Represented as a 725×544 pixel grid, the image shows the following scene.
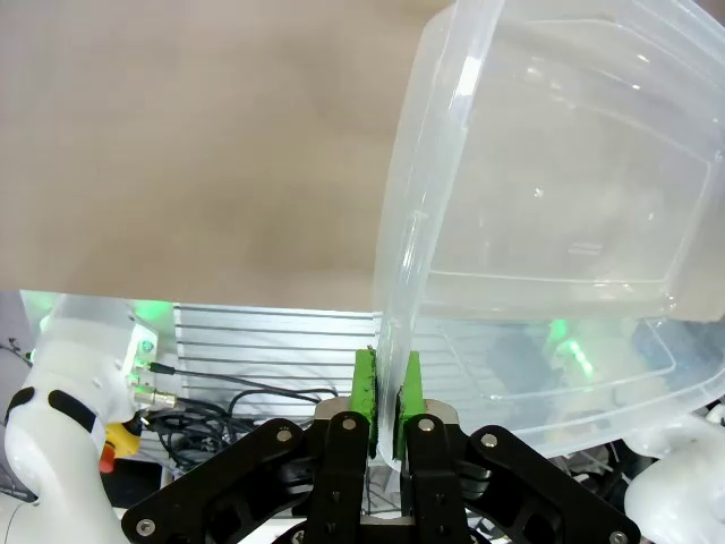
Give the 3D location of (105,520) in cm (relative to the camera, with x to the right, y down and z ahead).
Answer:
(-23.4, 22.1, 27.5)

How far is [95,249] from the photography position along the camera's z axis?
296mm

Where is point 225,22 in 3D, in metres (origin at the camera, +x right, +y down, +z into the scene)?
(-0.092, -0.173, 0.230)

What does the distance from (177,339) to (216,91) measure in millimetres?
377

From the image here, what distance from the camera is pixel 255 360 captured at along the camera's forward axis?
575mm

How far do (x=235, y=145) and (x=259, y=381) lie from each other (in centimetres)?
40.9

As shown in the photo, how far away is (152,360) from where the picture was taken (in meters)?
0.50

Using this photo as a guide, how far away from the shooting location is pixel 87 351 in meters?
0.39

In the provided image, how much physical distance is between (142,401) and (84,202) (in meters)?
0.33

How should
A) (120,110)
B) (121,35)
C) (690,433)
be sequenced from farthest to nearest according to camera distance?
(690,433) > (120,110) > (121,35)

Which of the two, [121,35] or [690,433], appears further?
[690,433]

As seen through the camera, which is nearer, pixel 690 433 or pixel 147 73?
pixel 147 73

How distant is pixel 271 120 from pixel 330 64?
0.06m

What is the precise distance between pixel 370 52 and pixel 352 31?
2.1cm

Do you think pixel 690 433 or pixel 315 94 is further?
pixel 690 433

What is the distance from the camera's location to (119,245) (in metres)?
0.30

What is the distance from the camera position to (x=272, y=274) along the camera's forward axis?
13.45 inches

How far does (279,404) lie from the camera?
62.7 cm

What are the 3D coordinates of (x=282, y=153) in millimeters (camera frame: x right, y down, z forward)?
(-58, -91, 289)

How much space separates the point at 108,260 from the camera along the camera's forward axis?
30.3 centimetres

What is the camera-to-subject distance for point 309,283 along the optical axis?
353mm

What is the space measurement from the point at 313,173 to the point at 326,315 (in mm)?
291

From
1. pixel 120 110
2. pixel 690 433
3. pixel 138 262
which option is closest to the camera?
pixel 120 110
